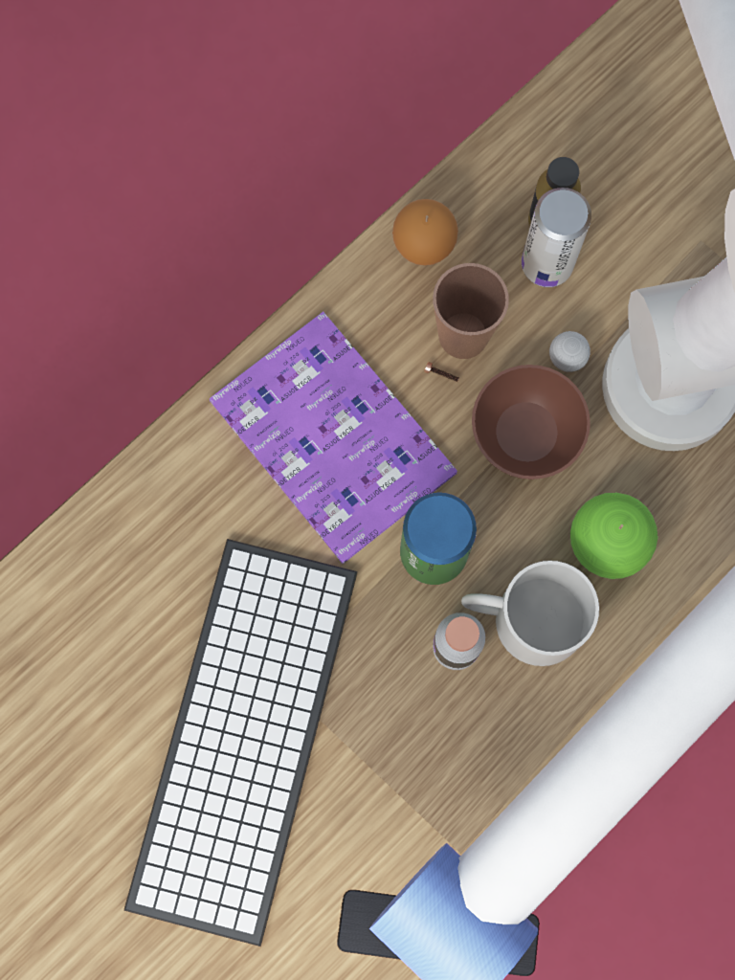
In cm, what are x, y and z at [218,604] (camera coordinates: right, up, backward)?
(-14.2, -10.9, -152.5)

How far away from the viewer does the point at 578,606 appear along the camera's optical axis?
5.035 ft

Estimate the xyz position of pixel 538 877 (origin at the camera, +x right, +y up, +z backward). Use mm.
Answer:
(113, -257, -1059)

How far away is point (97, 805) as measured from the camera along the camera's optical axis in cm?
149.7

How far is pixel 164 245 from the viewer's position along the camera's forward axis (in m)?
2.517

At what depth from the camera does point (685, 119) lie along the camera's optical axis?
5.417ft

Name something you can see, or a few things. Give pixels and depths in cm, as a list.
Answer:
- bowl (530,421): 157.4 cm

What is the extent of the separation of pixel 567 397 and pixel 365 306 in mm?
224

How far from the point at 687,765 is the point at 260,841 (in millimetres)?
1043

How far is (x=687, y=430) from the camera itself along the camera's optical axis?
1.541 meters

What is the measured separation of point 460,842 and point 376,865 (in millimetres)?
81

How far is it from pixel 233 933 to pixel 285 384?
52.4 centimetres

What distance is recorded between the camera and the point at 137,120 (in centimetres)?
256.3

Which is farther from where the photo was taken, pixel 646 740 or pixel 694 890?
pixel 694 890

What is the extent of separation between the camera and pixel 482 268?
4.921ft

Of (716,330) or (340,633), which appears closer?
(716,330)

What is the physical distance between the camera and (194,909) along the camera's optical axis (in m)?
1.460

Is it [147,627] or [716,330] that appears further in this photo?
[147,627]
